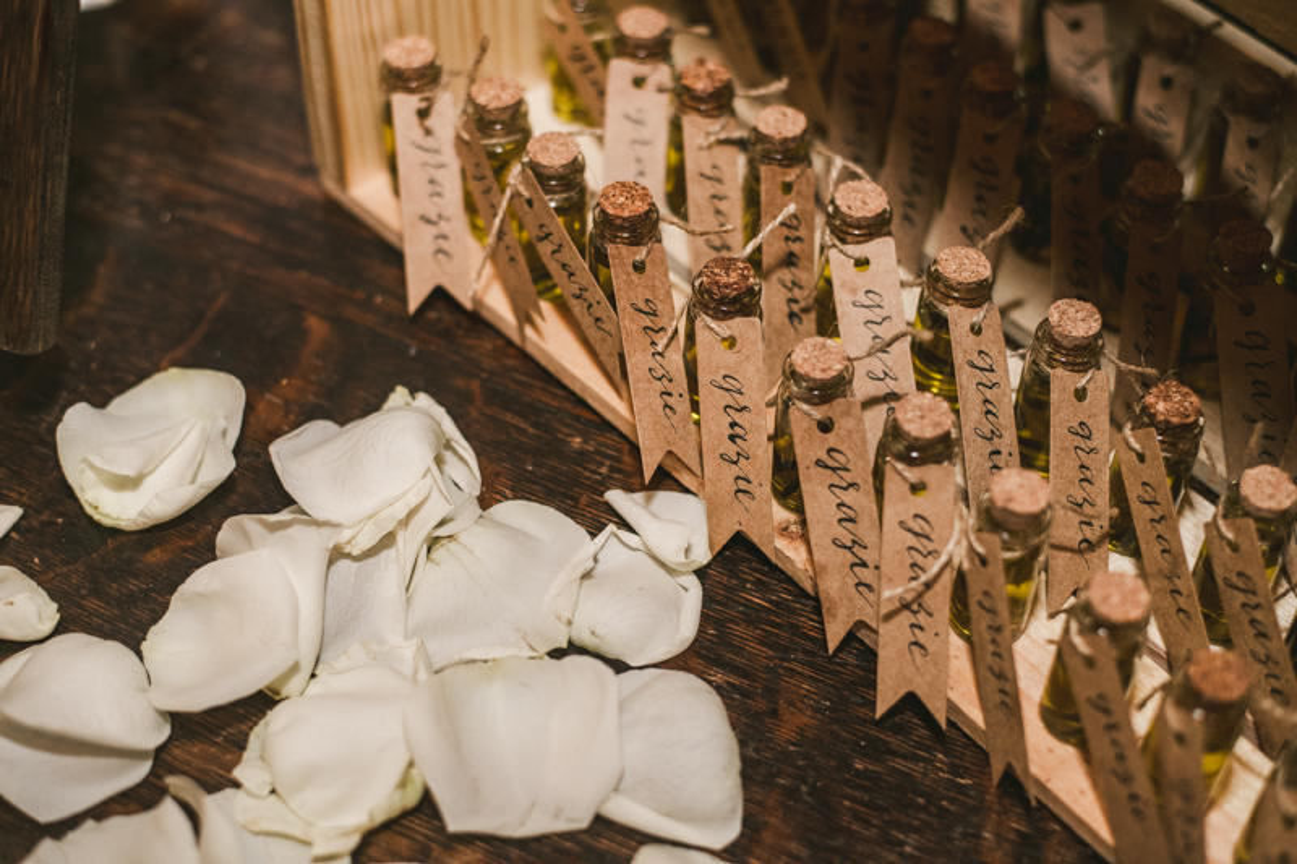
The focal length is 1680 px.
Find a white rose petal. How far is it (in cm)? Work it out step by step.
Pixel: (517, 743)
Endpoints: (410, 748), (618, 739)
Size in the image = √((618 - 410)² + (748 - 739)²) = 208 px
Actual size ≈ 4.9 cm
Distance = focal length × actual size / size in the image = 1680 × 4.9 / 208 = 39.6 cm
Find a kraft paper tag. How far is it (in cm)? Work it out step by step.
Pixel: (920, 607)
Endpoints: (920, 467), (939, 723)
Size in the image = √((939 - 920)² + (723 - 467)²) = 257 px
Actual size ≈ 6.2 cm
Distance = focal length × actual size / size in the image = 1680 × 6.2 / 257 = 40.5 cm
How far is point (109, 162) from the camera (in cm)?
56.9
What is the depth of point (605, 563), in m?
0.44
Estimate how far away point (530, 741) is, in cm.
39.9
